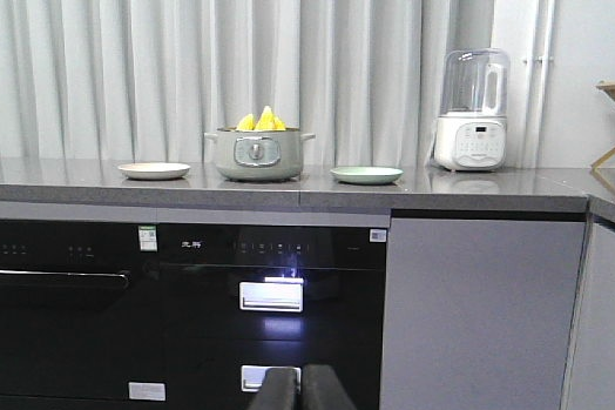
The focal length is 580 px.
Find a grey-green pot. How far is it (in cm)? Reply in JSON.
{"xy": [258, 154], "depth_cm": 149.8}
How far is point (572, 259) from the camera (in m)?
1.42
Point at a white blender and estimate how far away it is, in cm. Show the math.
Position in the image: (472, 112)
Edge pixels: (440, 108), (505, 111)
Span in the image = √((505 - 440)² + (111 - 108)²) = 65 px
Physical span ≈ 20.8 cm
Depth = focal length × physical span / span in the image = 580 × 20.8 / 65 = 185.6 cm
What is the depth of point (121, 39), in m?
1.97
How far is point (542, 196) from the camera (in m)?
1.38
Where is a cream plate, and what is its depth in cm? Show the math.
Position in the image: (155, 170)
Edge pixels: (121, 171), (188, 171)
Span in the image = 188 - 121 = 67 px
Physical span ≈ 17.6 cm
Depth = focal length × physical span / span in the image = 580 × 17.6 / 67 = 152.4 cm
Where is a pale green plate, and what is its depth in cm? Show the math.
Position in the image: (366, 175)
Edge pixels: (332, 175), (400, 175)
Span in the image = 400 - 332 = 68 px
Physical span ≈ 17.8 cm
Depth = focal length × physical span / span in the image = 580 × 17.8 / 68 = 151.8 cm
